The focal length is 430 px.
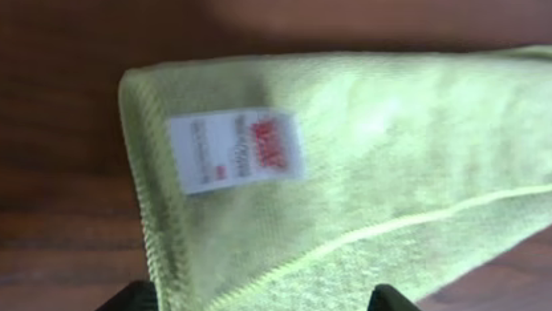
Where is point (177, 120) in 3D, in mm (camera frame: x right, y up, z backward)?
(-27, 10, -118)

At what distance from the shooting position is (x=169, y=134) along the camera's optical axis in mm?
116

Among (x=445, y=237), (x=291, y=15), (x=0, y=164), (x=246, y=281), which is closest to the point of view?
(x=0, y=164)

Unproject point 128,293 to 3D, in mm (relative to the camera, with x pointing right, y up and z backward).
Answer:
(-29, -27, -83)

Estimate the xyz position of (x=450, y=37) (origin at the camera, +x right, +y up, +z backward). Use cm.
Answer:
(9.7, 6.6, -24.3)

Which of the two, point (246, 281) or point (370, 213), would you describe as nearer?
point (246, 281)

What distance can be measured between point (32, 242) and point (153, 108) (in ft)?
0.170

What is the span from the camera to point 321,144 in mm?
159

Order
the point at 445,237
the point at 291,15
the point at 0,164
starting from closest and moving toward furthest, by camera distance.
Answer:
the point at 0,164
the point at 291,15
the point at 445,237

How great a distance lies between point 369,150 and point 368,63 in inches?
1.38

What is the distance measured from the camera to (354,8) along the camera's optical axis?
0.199 metres

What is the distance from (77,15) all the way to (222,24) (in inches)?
1.98

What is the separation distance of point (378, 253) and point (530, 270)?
17.0 centimetres

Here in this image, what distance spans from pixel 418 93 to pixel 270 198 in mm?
90

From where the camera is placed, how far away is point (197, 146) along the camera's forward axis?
0.120 meters

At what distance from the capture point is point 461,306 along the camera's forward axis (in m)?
0.245

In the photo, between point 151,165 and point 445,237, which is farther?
point 445,237

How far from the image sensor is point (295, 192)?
152mm

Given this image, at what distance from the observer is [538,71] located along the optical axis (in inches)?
10.02

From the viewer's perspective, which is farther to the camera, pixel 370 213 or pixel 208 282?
pixel 370 213

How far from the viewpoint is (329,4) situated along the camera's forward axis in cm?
18.9

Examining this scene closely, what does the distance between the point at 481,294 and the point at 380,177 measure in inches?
5.13

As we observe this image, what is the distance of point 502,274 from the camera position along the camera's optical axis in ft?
0.894
